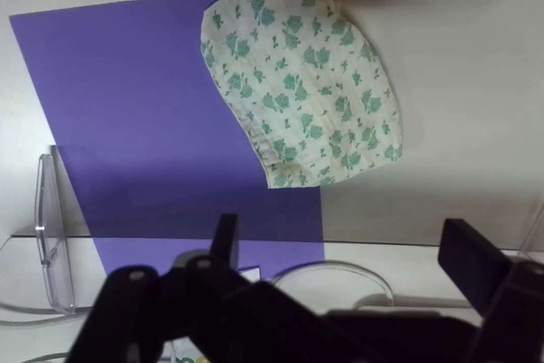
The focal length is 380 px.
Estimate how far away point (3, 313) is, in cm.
42.8
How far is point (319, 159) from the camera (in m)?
0.377
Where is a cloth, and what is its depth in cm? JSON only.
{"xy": [297, 72], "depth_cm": 34.7}
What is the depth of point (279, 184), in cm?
37.6
